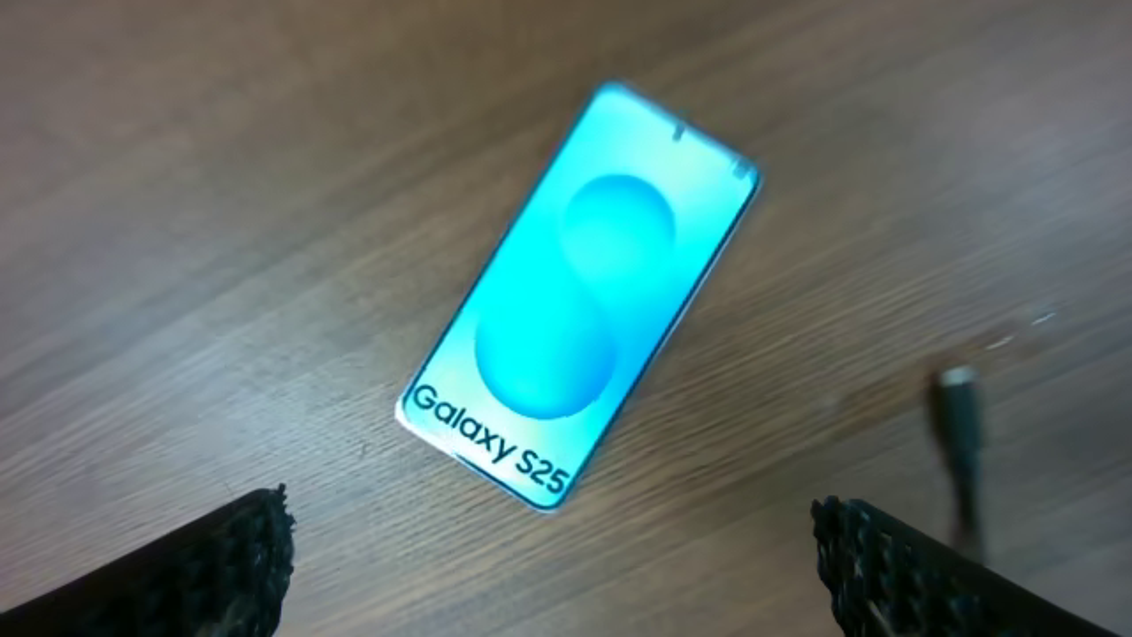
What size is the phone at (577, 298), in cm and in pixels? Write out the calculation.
Real size ≈ 14.5 cm
Edges: (471, 467), (687, 126)
Size in pixels = √((687 − 471)² + (467 − 126)²) = 404 px
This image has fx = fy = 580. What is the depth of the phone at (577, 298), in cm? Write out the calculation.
Distance = focal length × real size / size in pixels = 580 × 14.5 / 404 = 20.8 cm
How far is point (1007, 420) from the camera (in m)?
0.21
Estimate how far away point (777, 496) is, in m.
0.21
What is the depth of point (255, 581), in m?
0.09
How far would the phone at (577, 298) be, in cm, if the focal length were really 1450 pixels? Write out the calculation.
Distance = focal length × real size / size in pixels = 1450 × 14.5 / 404 = 52.0 cm
